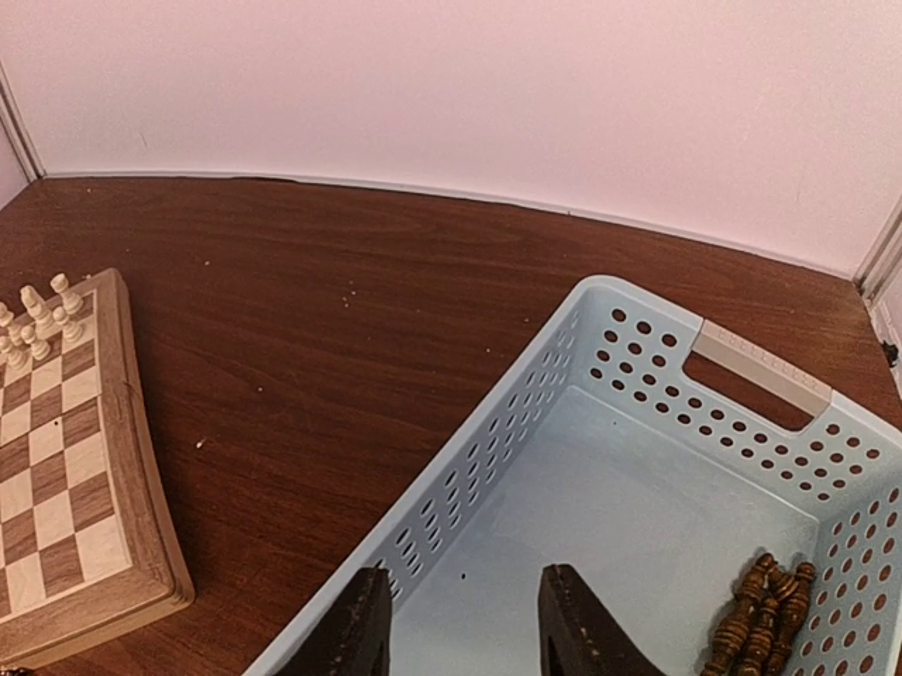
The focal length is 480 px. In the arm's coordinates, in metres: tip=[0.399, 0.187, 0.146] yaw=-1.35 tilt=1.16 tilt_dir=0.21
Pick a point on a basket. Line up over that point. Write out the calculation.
Basket: pixel (599, 461)
Where the gripper would land: (465, 647)
Offset right in the image: about 0.077 m
Offset up in the image: about 0.097 m
Image right, in the arm's axes = (cos(yaw), sin(yaw)) = (cos(-1.35), sin(-1.35)) = (0.219, -0.976)
Image up, in the arm's axes = (-sin(yaw), cos(yaw)) = (0.976, 0.219)
Move = offset right * image right + offset up * image up = 0.077 * (0.219, -0.976) + 0.097 * (0.976, 0.219) = (0.112, -0.054) m
Goal = tip + move = (0.399, 0.187) + (0.112, -0.054) = (0.511, 0.133) m
Length of the move = sqrt(0.112^2 + (-0.054)^2) = 0.124 m
Already lined up (within 0.02 m)? 0.124 >= 0.02, so no
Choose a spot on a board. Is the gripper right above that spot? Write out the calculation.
Board: pixel (92, 564)
Where the gripper would land: (465, 647)
Offset right in the image: about -0.194 m
Offset up in the image: about 0.013 m
Image right, in the arm's axes = (cos(yaw), sin(yaw)) = (cos(-1.35), sin(-1.35)) = (0.219, -0.976)
Image up, in the arm's axes = (-sin(yaw), cos(yaw)) = (0.976, 0.219)
Move = offset right * image right + offset up * image up = -0.194 * (0.219, -0.976) + 0.013 * (0.976, 0.219) = (-0.030, 0.192) m
Goal = tip + move = (0.399, 0.187) + (-0.030, 0.192) = (0.369, 0.379) m
Length of the move = sqrt((-0.030)^2 + 0.192^2) = 0.194 m
Lined up (within 0.02 m)? 0.194 >= 0.02, so no
